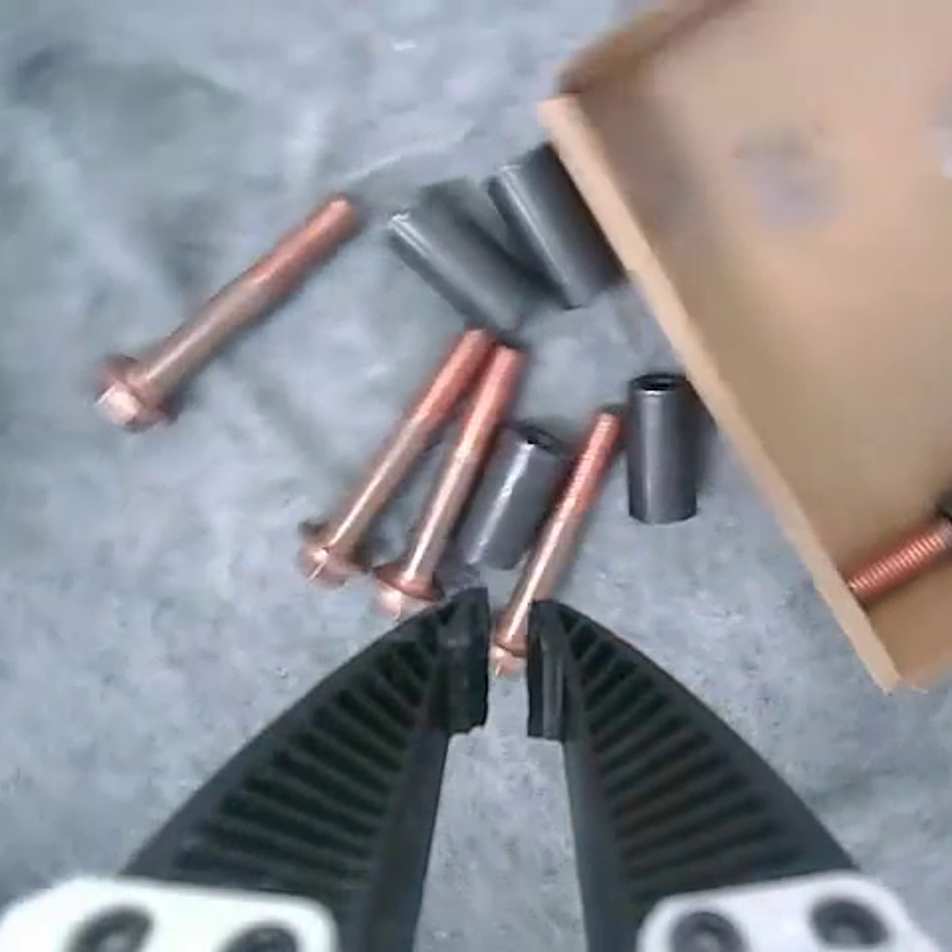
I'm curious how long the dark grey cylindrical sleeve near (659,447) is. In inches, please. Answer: 1.6 in
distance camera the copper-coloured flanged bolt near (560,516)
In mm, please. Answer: 237 mm
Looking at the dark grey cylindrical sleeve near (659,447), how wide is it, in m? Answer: 0.021 m
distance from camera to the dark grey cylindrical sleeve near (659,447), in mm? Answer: 227 mm
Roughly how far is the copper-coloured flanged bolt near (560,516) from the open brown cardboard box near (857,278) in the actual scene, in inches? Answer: 3.8 in
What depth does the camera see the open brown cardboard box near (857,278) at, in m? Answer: 0.228 m
